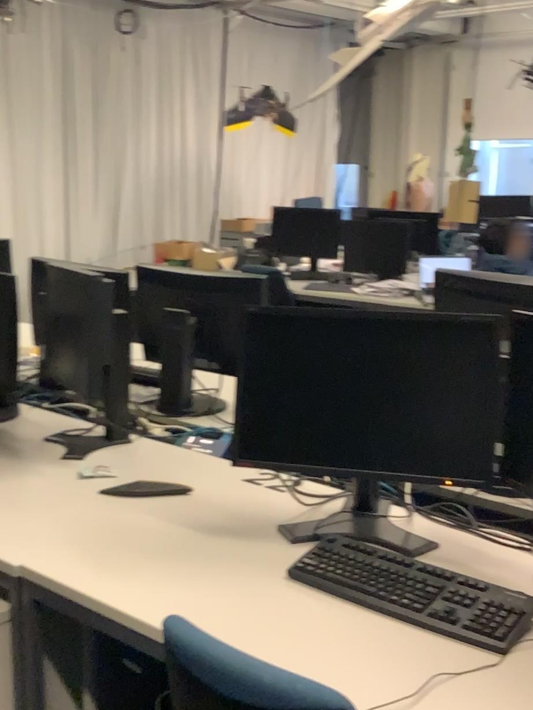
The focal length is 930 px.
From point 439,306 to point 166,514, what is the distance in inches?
39.6

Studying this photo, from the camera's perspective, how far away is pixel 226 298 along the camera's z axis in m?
2.78

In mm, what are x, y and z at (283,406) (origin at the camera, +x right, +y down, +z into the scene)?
(36, 112, 2029)

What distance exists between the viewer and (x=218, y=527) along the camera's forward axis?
2099 mm

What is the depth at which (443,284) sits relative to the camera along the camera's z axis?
106 inches

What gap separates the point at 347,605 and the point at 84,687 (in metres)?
0.73

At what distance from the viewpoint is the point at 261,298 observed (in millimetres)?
2076

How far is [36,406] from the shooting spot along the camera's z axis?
9.92ft

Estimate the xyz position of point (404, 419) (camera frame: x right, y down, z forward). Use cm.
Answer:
(29, 13, 196)

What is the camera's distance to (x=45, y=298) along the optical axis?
2.74 metres

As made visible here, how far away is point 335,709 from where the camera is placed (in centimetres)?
122

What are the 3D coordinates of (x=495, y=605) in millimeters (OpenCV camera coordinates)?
(407, 445, 1668)

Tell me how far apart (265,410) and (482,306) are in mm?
771

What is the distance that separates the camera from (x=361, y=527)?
2.09 m

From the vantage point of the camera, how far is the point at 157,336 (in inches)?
120
